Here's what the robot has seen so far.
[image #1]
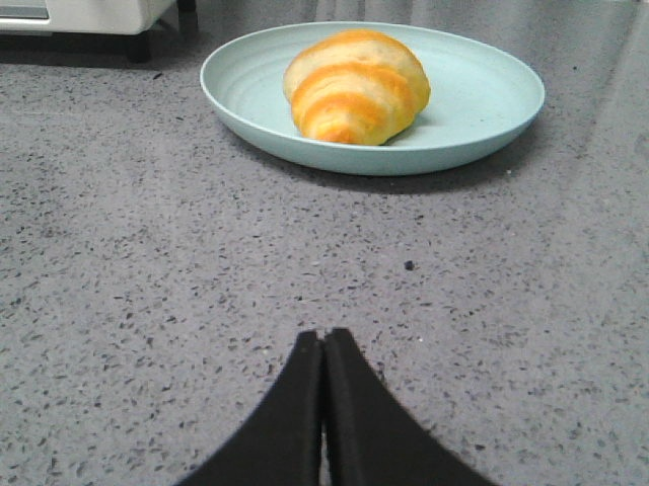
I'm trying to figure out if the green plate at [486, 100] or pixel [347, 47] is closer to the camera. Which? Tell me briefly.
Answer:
Pretty sure it's pixel [347, 47].
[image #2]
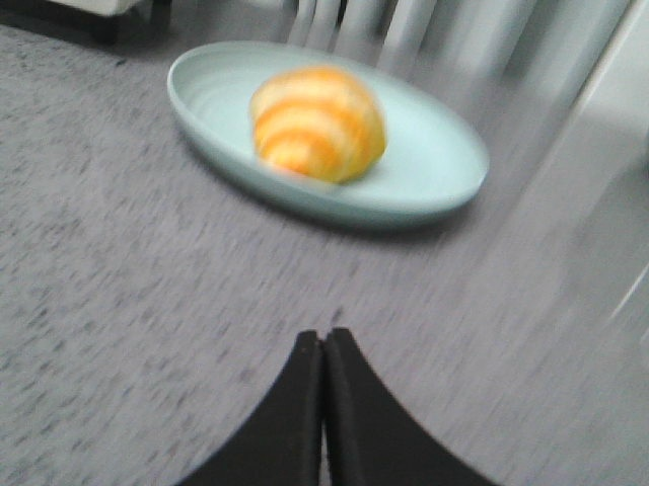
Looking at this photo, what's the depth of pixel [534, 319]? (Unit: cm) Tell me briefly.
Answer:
Somewhere near 24.6 cm.
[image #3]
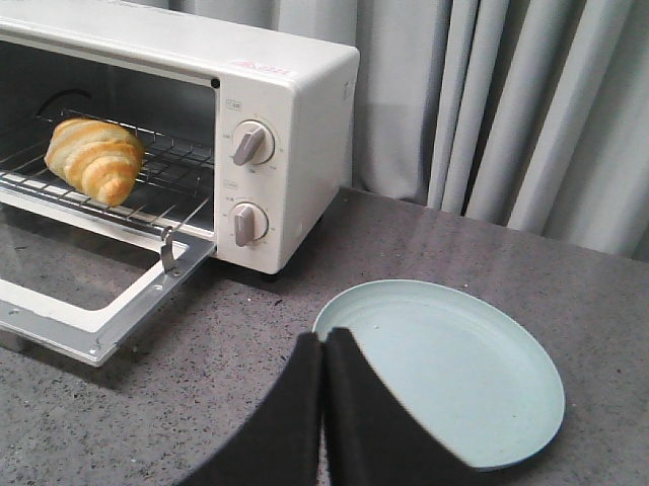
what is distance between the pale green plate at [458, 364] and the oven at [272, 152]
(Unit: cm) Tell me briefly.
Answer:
Roughly 24.1 cm.
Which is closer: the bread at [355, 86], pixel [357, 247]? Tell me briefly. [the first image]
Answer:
It looks like pixel [357, 247] is nearer.
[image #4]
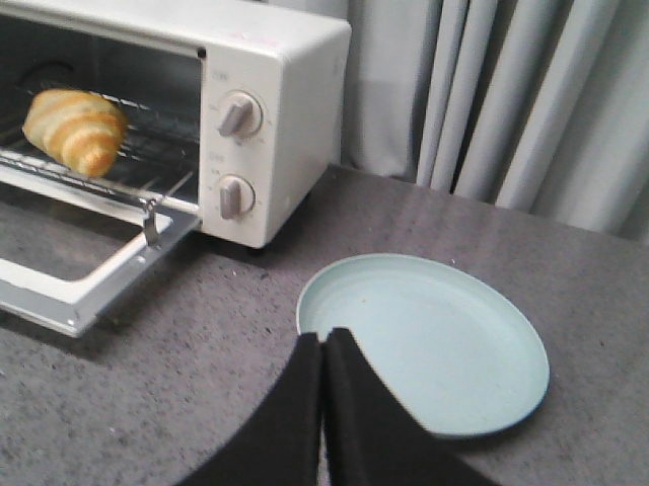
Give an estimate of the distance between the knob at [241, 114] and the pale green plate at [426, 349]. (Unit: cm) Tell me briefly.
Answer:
Roughly 24.4 cm.
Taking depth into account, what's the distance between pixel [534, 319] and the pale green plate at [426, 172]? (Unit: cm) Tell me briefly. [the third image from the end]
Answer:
Approximately 12.8 cm.
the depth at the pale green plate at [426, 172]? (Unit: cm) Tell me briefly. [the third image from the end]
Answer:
That's 33.7 cm.
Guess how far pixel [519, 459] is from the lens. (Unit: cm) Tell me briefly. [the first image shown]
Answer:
Looks like 14.0 cm.
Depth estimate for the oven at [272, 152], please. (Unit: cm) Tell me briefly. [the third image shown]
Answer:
I'd say 41.4 cm.
